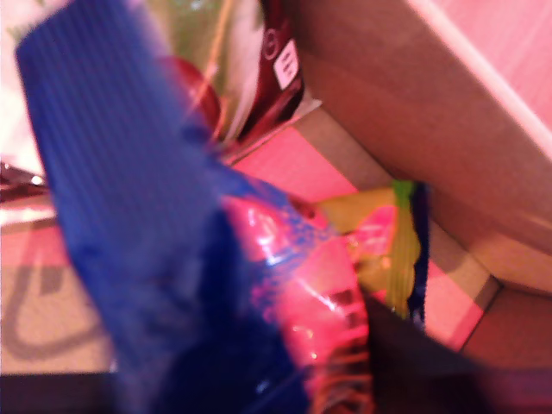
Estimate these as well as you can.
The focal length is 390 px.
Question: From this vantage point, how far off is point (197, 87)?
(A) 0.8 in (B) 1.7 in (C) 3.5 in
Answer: (C) 3.5 in

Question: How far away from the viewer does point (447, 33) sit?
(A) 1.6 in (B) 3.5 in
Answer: (B) 3.5 in

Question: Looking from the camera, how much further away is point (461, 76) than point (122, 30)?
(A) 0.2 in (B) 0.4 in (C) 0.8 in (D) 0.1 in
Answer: (C) 0.8 in

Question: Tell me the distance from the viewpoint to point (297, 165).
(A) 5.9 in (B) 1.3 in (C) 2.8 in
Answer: (A) 5.9 in

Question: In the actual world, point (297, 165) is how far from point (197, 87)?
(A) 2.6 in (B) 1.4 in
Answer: (A) 2.6 in

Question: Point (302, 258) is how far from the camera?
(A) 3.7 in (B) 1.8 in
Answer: (A) 3.7 in

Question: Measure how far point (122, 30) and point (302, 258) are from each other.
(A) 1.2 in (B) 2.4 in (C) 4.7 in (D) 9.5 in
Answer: (B) 2.4 in

